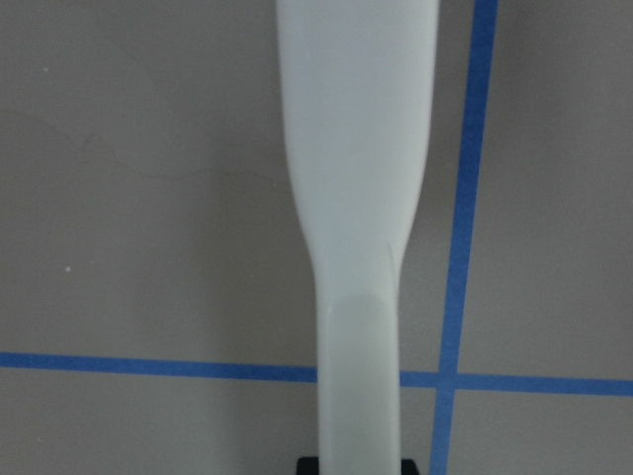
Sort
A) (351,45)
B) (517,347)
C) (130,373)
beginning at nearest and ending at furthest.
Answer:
(351,45) < (517,347) < (130,373)

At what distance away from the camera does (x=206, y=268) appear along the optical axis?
0.803 ft

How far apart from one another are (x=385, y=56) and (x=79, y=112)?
16.0 cm

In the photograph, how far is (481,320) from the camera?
0.242m

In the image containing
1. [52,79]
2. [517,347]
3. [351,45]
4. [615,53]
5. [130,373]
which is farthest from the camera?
[130,373]

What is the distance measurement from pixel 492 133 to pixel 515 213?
4.1 centimetres

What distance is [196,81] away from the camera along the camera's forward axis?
21.7 centimetres

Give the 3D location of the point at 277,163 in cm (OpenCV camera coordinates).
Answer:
(-2.0, -3.6, 22.6)

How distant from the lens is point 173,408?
0.893 ft

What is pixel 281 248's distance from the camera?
0.783 ft

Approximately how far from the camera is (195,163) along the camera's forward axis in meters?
0.229

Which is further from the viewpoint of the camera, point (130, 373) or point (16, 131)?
point (130, 373)

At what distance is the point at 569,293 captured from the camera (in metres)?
0.235

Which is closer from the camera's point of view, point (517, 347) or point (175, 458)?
point (517, 347)

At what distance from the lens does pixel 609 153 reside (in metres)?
0.214

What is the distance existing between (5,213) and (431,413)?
0.258 metres

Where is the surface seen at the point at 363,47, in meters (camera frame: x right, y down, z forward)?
(0.014, -0.059, 0.144)

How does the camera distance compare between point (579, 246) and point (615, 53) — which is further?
point (579, 246)

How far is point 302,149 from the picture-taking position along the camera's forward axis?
6.02 inches

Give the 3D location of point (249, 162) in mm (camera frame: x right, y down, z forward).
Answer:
(-34, -36, 226)

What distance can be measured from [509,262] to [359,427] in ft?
0.425

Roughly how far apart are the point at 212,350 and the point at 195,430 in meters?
0.057

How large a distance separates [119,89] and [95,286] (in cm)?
10.7
